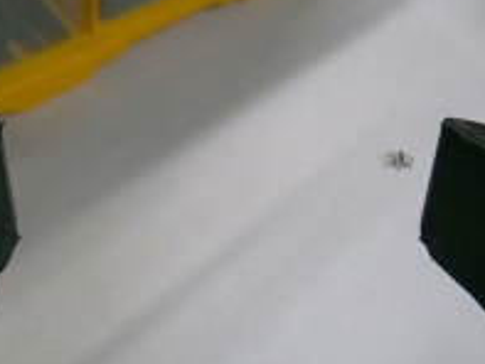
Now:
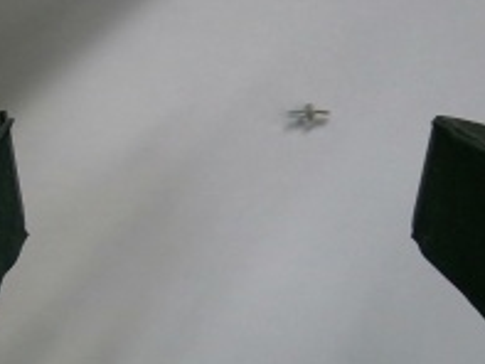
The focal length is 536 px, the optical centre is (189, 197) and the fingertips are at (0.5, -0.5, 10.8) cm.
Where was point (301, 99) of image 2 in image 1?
[396, 146]
